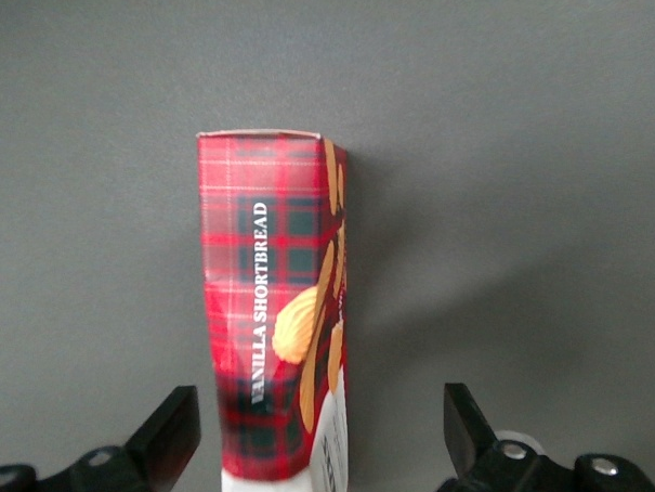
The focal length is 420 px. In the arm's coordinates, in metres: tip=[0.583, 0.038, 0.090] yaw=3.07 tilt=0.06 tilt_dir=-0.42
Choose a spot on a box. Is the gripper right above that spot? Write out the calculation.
Box: at (276, 313)
Spot straight below the gripper: (318, 387)
Gap right in the image ≈ -0.009 m
Gap up in the image ≈ 0.037 m
Image right, in the arm's axes = (cos(yaw), sin(yaw)) = (cos(3.07), sin(3.07)) = (-0.997, 0.072)
Image up, in the arm's axes = (-sin(yaw), cos(yaw)) = (-0.072, -0.997)
Move = gap right × image right + gap up × image up = -0.009 × (-0.997, 0.072) + 0.037 × (-0.072, -0.997) = (0.006, -0.038) m
Goal = tip + move = (0.583, 0.038) + (0.006, -0.038) = (0.589, 0.000) m
Distance to move = √(0.006² + (-0.038)²) = 0.038 m
Lined up (within 0.02 m)? 0.038 ≥ 0.02, so no
